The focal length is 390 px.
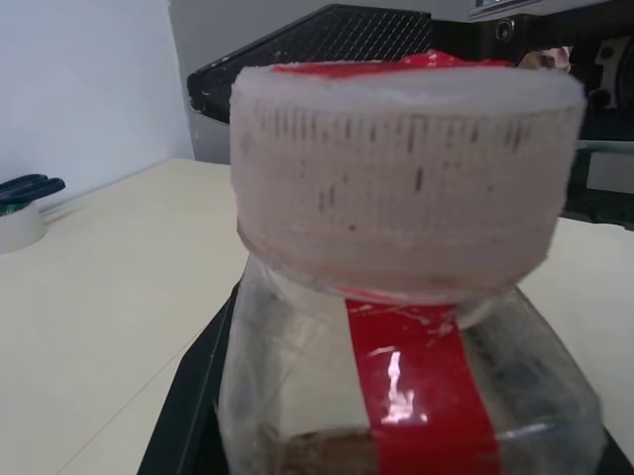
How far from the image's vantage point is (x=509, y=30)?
102 mm

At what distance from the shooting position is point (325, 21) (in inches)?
3.21

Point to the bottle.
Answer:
(416, 397)

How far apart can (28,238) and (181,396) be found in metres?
0.521

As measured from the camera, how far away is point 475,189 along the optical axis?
2.93 inches

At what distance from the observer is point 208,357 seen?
0.226 ft

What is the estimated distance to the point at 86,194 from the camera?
622 mm

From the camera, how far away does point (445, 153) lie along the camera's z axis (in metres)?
0.069

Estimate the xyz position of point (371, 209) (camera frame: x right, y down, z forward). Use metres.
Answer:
(0.010, -0.005, 0.070)

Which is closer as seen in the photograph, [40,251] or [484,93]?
[484,93]

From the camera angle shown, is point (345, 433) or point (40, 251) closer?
point (345, 433)

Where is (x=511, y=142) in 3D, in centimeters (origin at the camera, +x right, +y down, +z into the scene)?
(3.8, -1.9, 7.5)

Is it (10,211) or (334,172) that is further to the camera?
(10,211)

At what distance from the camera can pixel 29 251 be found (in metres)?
0.457

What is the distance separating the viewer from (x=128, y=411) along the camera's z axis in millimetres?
257

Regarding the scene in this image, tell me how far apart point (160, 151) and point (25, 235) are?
0.344m

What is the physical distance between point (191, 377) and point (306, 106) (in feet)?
0.167
